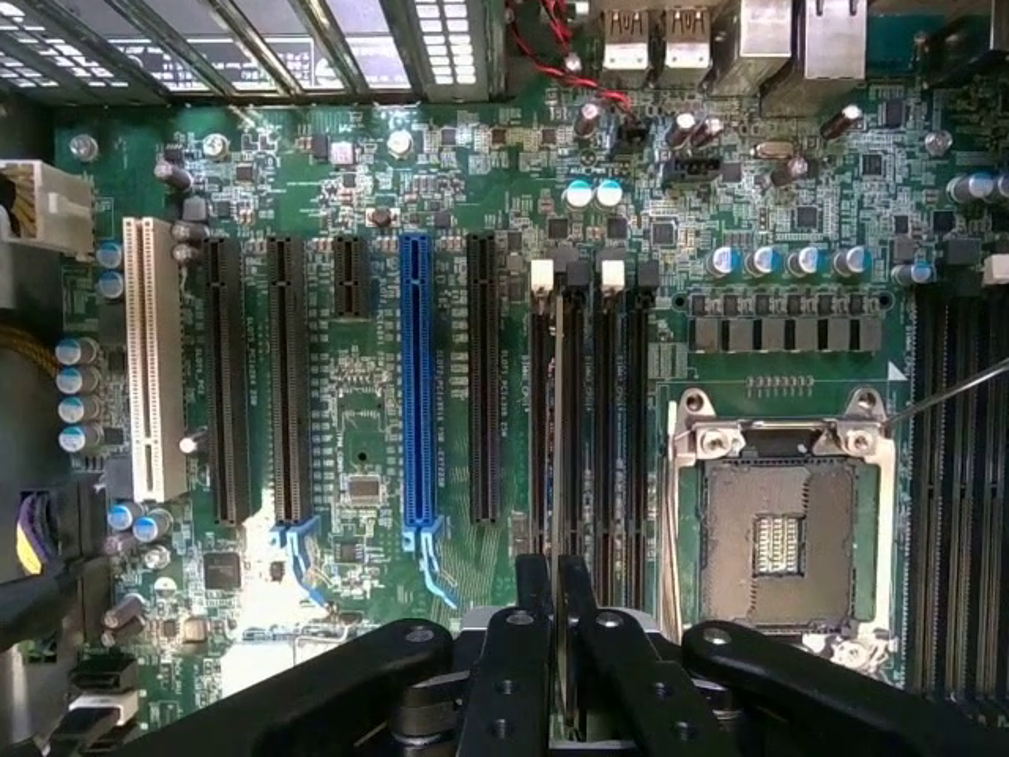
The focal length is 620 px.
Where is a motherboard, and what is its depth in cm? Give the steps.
Location: (418, 346)
Edge pixels: (67, 398), (914, 350)
Apparent size = √((914 − 67)² + (398 − 350)²) = 848 px
Actual size ≈ 26.9 cm
Depth = focal length × actual size ÷ apparent size = 620 × 26.9 ÷ 848 = 19.7 cm
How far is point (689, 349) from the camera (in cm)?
19.8
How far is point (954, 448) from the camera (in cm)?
19.6
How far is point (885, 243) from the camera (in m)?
0.197
